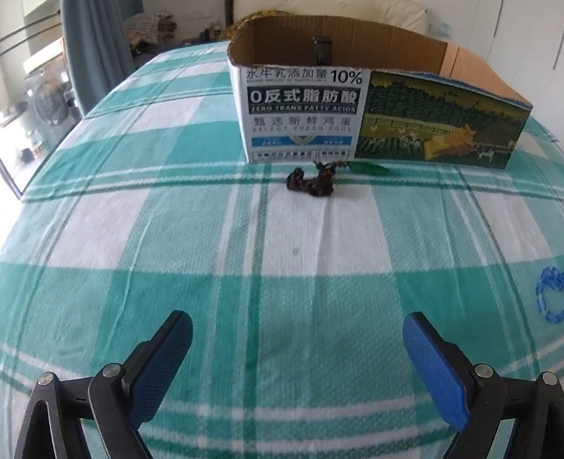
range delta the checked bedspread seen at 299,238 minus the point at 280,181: -3.3 cm
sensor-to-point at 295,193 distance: 18.7 cm
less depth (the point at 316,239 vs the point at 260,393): The point at 260,393
